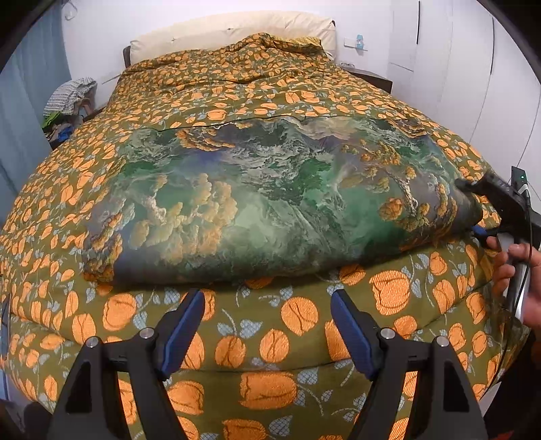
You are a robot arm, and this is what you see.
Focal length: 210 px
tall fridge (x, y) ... no tall fridge in view
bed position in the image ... x=237, y=102
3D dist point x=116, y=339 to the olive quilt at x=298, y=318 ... 19.1 centimetres
